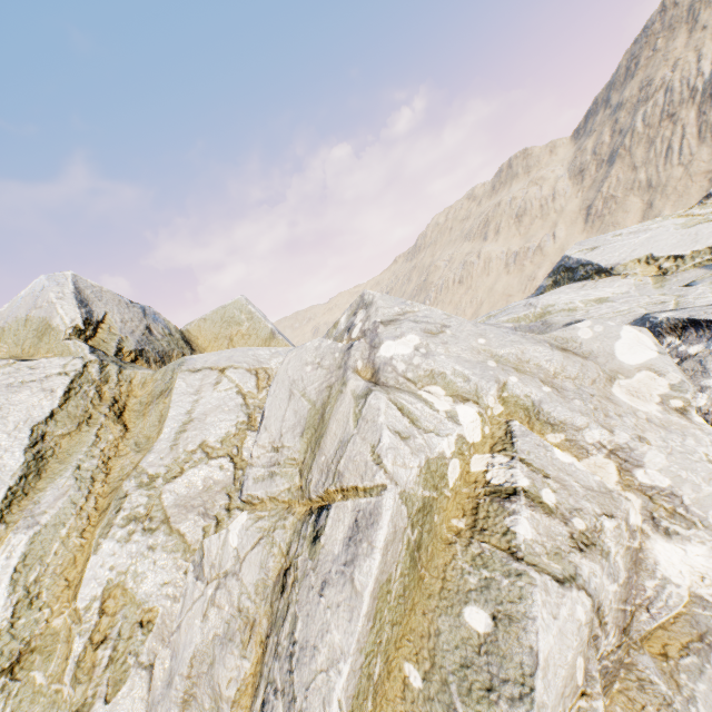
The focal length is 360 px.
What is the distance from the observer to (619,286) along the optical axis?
41.8 feet

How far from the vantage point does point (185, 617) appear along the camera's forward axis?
562 centimetres

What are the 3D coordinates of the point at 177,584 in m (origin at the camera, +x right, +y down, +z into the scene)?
(-3.27, 4.19, 6.52)

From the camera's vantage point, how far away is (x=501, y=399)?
16.3 ft

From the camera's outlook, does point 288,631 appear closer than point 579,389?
Yes

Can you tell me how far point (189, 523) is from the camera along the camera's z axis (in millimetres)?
7199

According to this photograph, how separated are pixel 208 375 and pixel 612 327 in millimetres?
8751

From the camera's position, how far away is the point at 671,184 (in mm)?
44688

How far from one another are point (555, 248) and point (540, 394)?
64440 millimetres

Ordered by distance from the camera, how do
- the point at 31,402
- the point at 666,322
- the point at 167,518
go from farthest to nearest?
the point at 31,402 > the point at 167,518 > the point at 666,322

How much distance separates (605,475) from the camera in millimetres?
4133

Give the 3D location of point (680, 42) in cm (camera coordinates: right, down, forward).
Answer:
(5133, -4956, 5634)

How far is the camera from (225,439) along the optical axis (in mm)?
8281

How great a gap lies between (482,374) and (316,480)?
287 centimetres

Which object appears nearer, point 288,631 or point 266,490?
point 288,631

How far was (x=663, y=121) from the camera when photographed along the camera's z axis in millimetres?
50969

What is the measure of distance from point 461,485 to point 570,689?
202 centimetres

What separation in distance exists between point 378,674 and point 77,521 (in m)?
6.77

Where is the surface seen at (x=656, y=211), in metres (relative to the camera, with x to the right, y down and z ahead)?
(37.35, -17.88, 44.19)

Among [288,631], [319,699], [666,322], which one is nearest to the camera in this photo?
[319,699]

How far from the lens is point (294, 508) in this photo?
5688mm

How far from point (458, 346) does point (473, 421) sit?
1.47 metres
